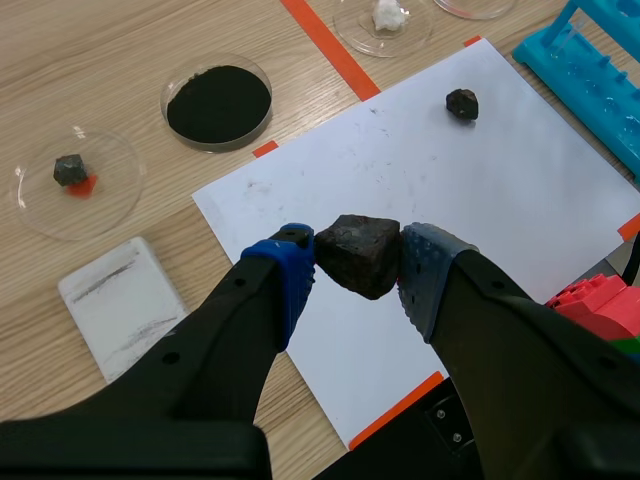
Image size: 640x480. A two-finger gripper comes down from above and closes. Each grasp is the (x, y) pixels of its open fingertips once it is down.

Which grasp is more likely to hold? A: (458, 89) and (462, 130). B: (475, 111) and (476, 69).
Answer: A

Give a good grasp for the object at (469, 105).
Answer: [[425, 96], [497, 120]]

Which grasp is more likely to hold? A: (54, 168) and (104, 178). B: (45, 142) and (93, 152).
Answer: A

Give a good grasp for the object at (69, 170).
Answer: [[40, 211], [108, 138]]

